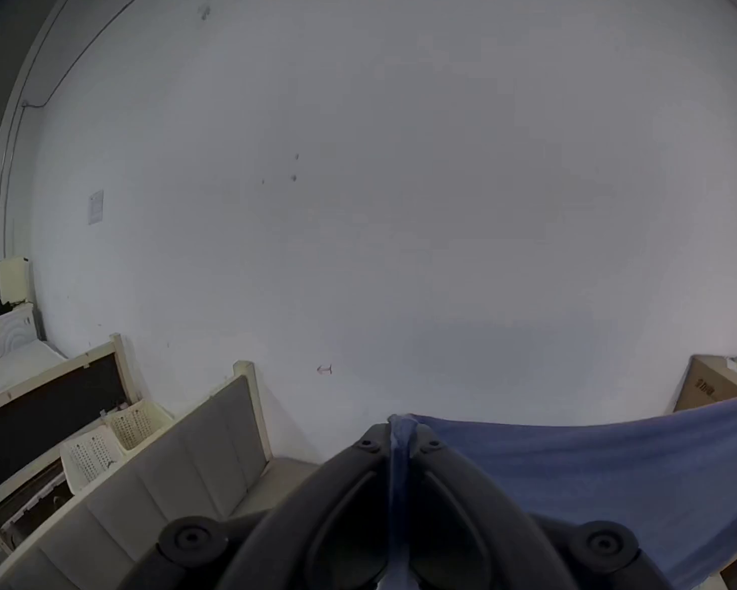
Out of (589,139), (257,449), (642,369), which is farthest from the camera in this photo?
(257,449)

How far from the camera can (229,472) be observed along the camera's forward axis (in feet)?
2.248

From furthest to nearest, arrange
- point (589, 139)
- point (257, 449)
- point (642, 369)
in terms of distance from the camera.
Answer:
1. point (257, 449)
2. point (642, 369)
3. point (589, 139)

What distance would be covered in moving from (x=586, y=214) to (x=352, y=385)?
80.2cm

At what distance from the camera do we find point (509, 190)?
610mm

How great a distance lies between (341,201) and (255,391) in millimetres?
659

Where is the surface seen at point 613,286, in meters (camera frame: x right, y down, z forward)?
(0.653, -0.028, 0.576)

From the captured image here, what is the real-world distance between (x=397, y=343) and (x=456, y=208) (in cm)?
38.0

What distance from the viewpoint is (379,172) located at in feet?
2.224

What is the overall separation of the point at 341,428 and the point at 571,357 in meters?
0.729

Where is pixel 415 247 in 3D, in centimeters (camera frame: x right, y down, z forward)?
(11.4, -11.8, 69.4)

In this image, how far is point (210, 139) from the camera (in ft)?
2.547

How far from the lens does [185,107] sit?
78.0cm

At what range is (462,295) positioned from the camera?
68.7 cm

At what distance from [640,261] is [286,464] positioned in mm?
1312

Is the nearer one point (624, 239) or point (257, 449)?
point (624, 239)

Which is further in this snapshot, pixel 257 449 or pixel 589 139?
pixel 257 449

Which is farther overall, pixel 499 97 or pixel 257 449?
pixel 257 449

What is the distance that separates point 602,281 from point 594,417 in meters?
0.438

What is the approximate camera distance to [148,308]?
3.201 feet

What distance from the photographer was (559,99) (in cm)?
51.6

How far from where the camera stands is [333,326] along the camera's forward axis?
0.786 m

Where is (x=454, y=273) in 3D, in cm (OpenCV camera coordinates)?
(21.1, -5.3, 68.3)
